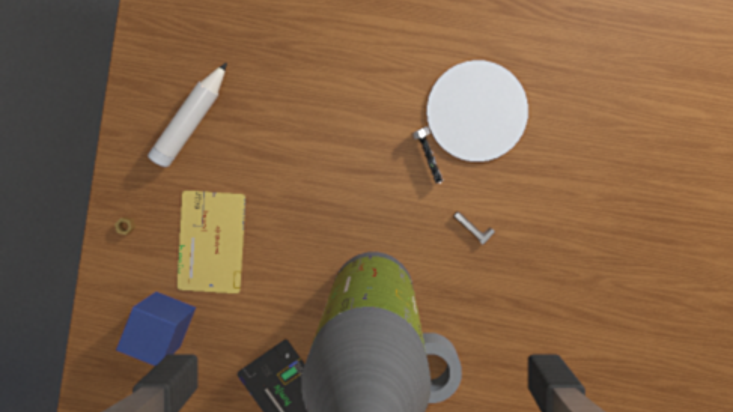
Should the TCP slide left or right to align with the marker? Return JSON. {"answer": "left"}
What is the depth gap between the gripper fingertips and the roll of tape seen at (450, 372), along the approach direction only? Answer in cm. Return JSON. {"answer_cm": 23.3}
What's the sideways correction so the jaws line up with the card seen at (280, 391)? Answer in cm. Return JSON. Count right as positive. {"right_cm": -8.8}
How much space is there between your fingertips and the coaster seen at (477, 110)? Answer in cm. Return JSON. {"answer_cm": 27.7}
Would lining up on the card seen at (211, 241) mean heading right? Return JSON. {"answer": false}
